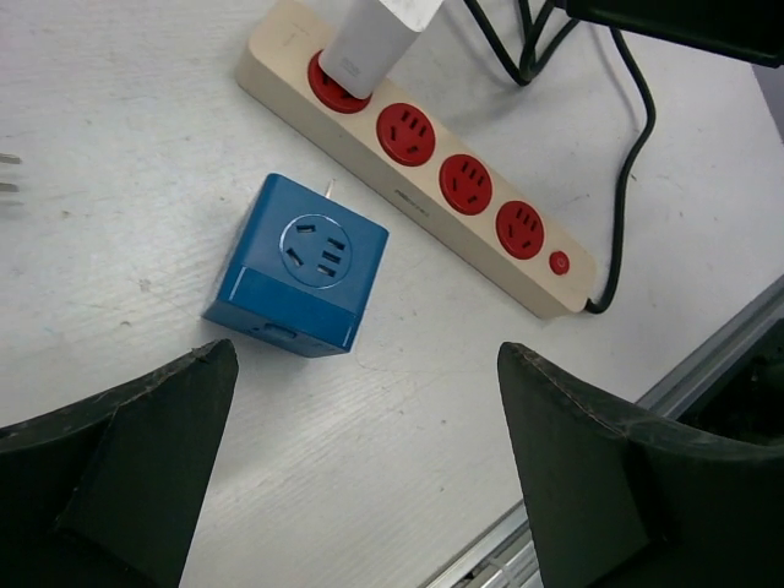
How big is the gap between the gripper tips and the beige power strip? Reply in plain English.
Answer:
The straight-line distance between the gripper tips and the beige power strip is 15.0 cm.
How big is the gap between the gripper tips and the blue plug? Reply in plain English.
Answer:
The straight-line distance between the gripper tips and the blue plug is 6.4 cm.
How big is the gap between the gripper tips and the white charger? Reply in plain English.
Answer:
The straight-line distance between the gripper tips and the white charger is 14.6 cm.
